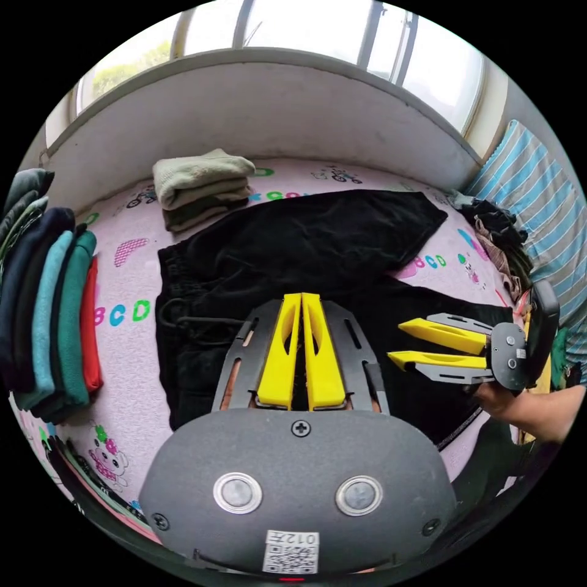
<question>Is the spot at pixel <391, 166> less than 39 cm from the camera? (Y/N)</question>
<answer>N</answer>
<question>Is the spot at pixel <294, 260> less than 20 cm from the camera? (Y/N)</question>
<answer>N</answer>
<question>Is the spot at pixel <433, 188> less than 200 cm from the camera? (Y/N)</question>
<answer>Y</answer>
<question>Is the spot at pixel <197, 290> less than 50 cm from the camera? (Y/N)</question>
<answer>Y</answer>
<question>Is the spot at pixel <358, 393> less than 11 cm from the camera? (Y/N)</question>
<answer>Y</answer>
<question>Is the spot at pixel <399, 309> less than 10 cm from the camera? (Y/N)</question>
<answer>N</answer>
